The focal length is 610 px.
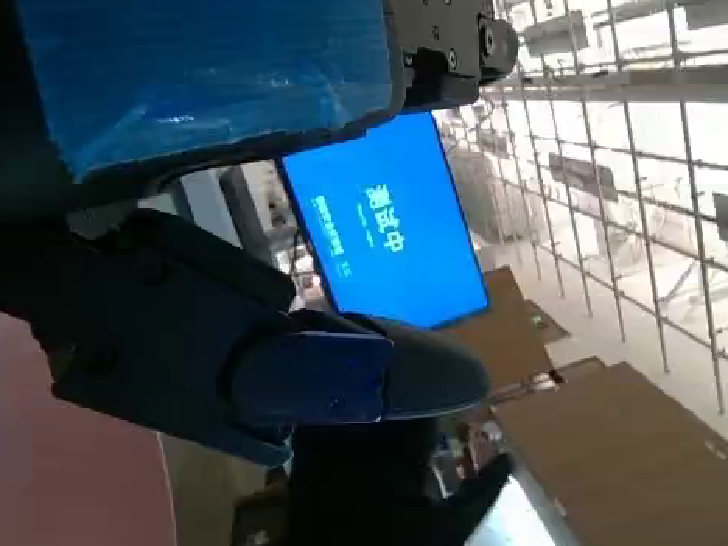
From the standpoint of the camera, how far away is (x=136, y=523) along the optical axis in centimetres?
32.8

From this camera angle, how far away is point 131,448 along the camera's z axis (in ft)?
1.11

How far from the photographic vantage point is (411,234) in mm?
1434

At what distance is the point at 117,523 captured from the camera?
32.7 centimetres

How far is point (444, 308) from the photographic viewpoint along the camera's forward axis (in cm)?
148.0

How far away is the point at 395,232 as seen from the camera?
142.8 centimetres

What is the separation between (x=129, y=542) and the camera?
32.4cm

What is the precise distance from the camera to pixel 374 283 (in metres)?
1.44

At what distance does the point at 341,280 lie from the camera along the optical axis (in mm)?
1423
